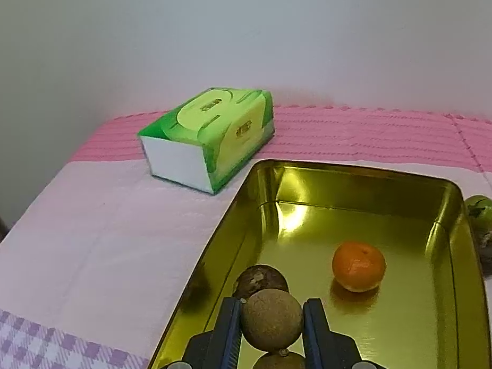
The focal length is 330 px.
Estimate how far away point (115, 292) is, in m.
0.24
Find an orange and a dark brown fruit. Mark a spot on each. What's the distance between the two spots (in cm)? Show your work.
Orange: pixel (358, 265), depth ≈ 21.1 cm
Dark brown fruit: pixel (255, 278), depth ≈ 21.1 cm
Difference in the image plane ≈ 6.8 cm
Depth difference = 21.1 - 21.1 = 0.0 cm
Straight-line distance = sqrt(difference in the image plane^2 + depth difference^2) = sqrt(6.8^2 + 0.0^2) = 6.8 cm
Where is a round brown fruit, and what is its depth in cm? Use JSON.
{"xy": [271, 318], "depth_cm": 10.6}
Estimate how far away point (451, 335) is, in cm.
19.3
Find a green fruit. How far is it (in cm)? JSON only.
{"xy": [481, 209], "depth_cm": 23.6}
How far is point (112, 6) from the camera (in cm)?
37.5
